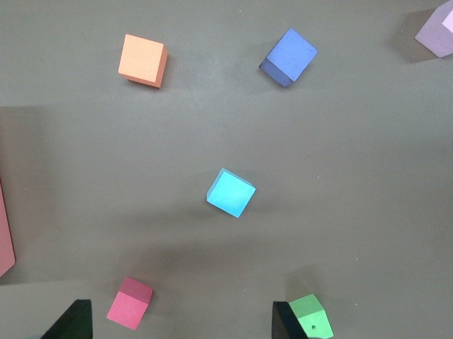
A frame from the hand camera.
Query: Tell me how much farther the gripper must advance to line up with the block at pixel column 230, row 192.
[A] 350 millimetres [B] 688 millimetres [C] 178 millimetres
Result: A
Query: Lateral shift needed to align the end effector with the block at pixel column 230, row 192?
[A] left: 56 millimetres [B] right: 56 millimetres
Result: B
